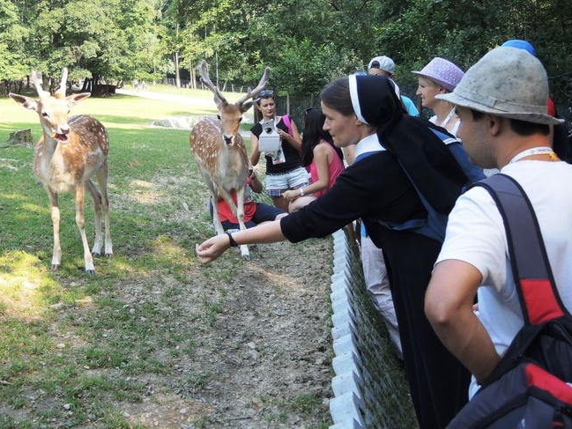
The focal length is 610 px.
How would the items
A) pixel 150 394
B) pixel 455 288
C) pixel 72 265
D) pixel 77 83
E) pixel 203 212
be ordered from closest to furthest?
1. pixel 455 288
2. pixel 150 394
3. pixel 72 265
4. pixel 203 212
5. pixel 77 83

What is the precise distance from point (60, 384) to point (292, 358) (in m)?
1.68

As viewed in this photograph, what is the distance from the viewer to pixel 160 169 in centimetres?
1250

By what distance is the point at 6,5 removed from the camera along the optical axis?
43937 mm

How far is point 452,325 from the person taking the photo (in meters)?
1.40

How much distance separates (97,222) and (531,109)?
19.8ft

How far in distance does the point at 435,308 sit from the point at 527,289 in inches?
8.4

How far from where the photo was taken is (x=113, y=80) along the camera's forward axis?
177 feet

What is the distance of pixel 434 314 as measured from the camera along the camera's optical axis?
1.39m

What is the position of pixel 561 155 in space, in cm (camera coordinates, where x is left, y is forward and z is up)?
(-100, 220, 21)

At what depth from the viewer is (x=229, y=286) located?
6.23m

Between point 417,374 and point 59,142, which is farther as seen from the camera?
point 59,142

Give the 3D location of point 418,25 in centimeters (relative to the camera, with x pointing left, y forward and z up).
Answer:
(-356, 1646, 508)

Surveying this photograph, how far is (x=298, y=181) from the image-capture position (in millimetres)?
7264

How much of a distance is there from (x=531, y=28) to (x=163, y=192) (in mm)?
11247

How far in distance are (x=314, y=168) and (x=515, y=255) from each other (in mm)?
4910

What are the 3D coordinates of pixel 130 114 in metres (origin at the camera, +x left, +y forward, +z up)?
(8.25, 32.68, 5.30)

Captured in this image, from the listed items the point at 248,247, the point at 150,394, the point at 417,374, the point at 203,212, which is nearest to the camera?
the point at 417,374

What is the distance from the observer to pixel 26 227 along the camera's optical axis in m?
7.37

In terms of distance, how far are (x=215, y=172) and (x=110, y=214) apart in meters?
1.75

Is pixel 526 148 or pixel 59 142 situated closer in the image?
pixel 526 148

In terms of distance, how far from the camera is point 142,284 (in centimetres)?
598

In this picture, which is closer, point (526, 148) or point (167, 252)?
point (526, 148)
